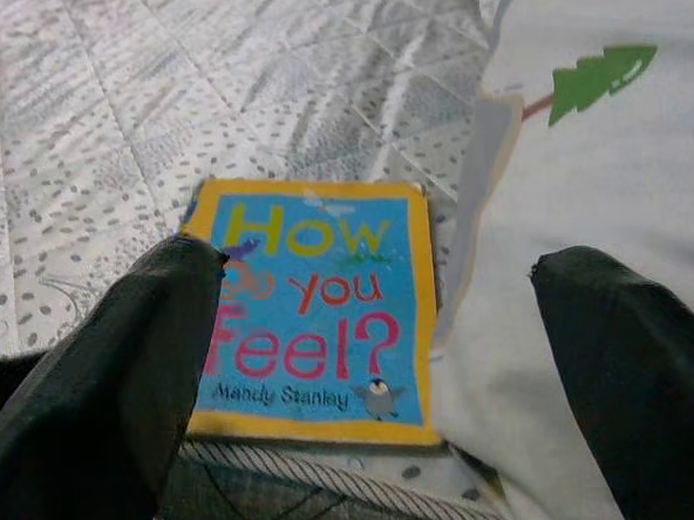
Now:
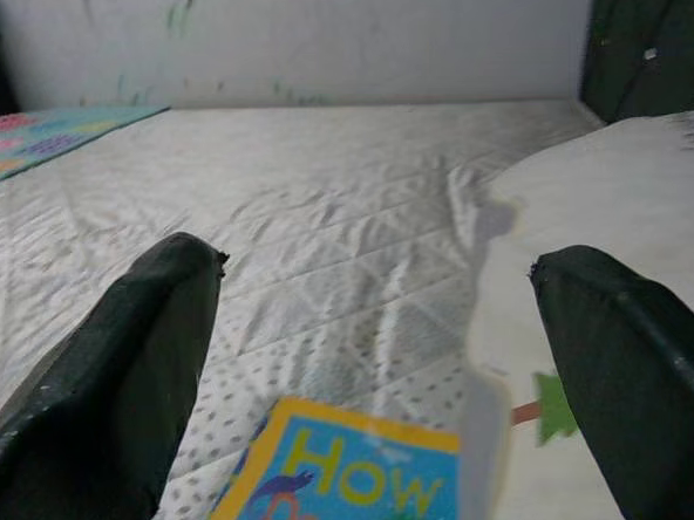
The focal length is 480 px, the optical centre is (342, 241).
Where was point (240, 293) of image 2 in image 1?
[242, 61]
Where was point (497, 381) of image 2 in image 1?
[510, 94]
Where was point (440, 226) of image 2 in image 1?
[461, 6]
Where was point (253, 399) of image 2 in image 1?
[256, 148]
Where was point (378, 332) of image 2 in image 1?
[385, 98]
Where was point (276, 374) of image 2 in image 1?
[279, 128]
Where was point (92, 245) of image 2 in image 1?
[80, 15]
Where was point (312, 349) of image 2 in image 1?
[316, 109]
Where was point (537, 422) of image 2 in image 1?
[548, 109]
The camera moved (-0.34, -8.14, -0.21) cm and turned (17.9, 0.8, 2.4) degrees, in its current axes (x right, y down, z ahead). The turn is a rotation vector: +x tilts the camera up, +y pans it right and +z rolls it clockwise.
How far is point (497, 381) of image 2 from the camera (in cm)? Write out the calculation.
In image 1: (510, 94)
Lens distortion: small
With the camera's turn undone = (510, 94) rotated by (-17.9, -0.8, -2.4) degrees = (492, 242)
Parallax in y = 242 - 381 = -139 px
Pixels from centre = 242 - 241 = 1 px
Depth = (focal length · move down - pixels from centre · move ahead) / parallax = (480 · (-8.14) - 1 · (-0.21)) / (-139) = (-3907.2 - (-0.21)) / (-139) = -3906.99 / (-139) = 28.1 cm
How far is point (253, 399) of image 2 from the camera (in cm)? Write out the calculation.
In image 1: (256, 148)
Lens distortion: small
With the camera's turn undone = (256, 148) rotated by (-17.9, -0.8, -2.4) degrees = (249, 303)
Parallax in y = 303 - 399 = -96 px
Pixels from centre = 303 - 241 = 62 px
Depth = (focal length · move down - pixels from centre · move ahead) / parallax = (480 · (-8.14) - 62 · (-0.21)) / (-96) = (-3907.2 - (-13.02)) / (-96) = -3894.18 / (-96) = 40.6 cm
